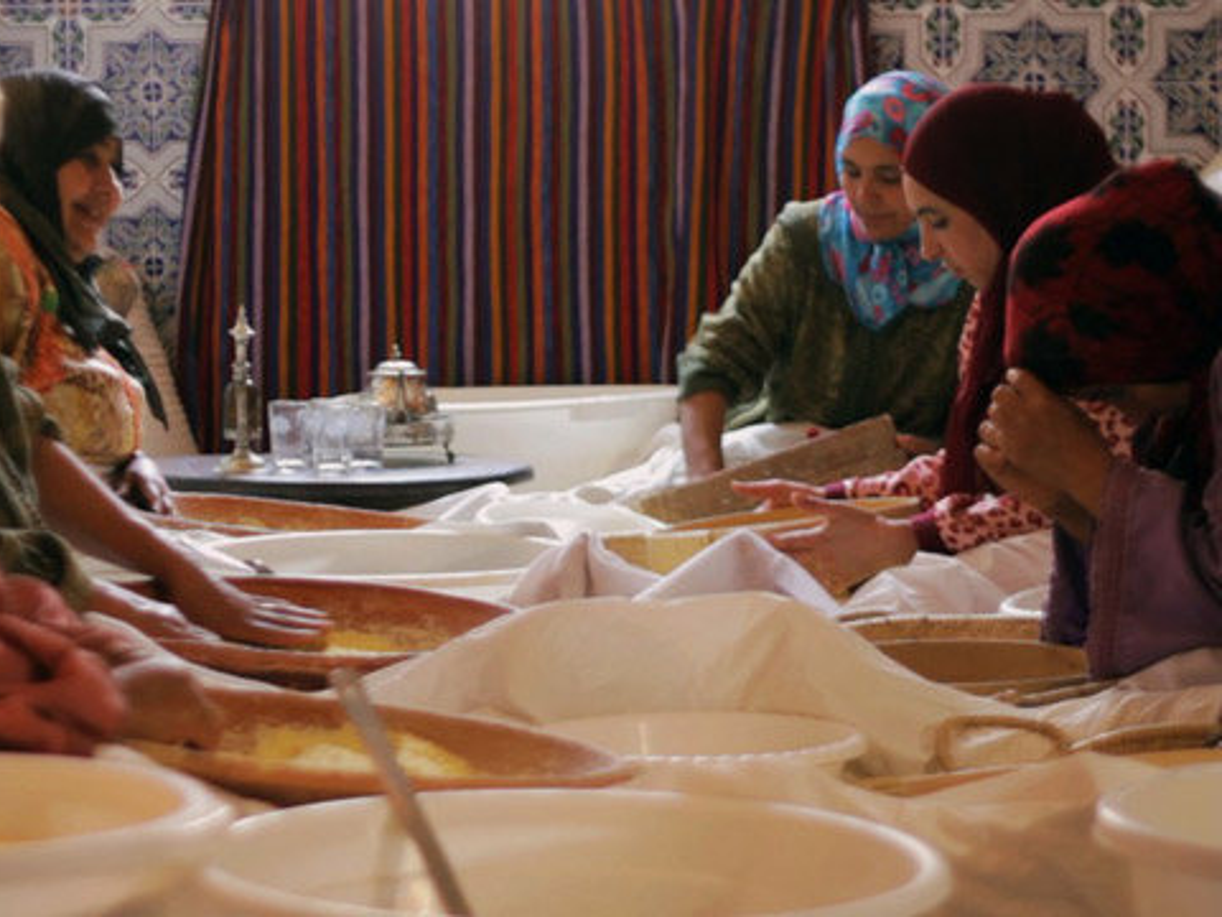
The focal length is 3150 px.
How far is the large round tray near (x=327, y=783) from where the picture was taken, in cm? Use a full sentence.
The range from the camera to the large round tray near (x=327, y=783) is 269.4 centimeters.
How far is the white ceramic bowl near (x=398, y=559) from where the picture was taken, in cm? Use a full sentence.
The range from the camera to the white ceramic bowl near (x=398, y=559) is 463.7 centimeters.
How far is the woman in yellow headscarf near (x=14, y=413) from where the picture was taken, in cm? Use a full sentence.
The range from the camera to the woman in yellow headscarf near (x=14, y=413) is 357.5 centimeters.
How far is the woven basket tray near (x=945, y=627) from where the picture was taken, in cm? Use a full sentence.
The range from the camera to the woven basket tray near (x=945, y=627) is 417.5 centimeters.
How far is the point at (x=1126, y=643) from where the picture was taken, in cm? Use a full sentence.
The range from the camera to the point at (x=1126, y=643) is 394.3 centimeters.
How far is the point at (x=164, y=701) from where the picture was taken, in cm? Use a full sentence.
The range from the camera to the point at (x=164, y=701) is 283.6 centimeters.
